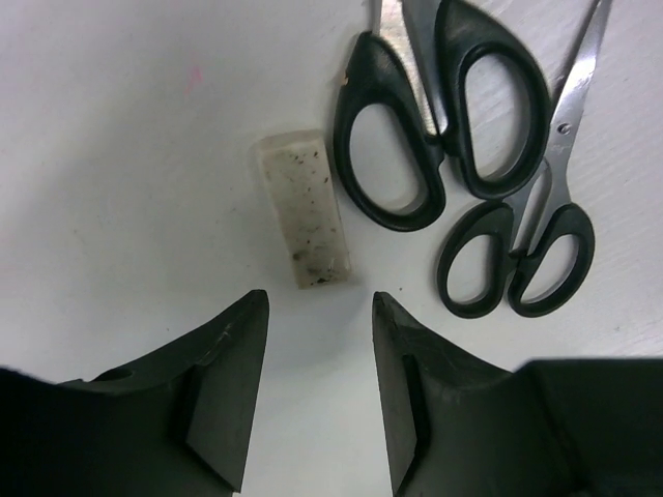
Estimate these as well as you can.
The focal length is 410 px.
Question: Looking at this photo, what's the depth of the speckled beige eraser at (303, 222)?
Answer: 133 mm.

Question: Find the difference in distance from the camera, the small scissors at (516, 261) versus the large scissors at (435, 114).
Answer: 36 mm.

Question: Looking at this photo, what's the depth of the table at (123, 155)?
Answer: 125 mm.

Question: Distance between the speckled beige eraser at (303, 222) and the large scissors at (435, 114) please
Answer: 52 mm.

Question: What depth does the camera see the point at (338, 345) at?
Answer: 181 mm.

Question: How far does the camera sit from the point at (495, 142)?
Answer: 128 mm.

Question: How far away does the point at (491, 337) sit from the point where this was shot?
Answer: 183 mm.

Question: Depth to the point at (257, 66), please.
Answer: 112 mm.

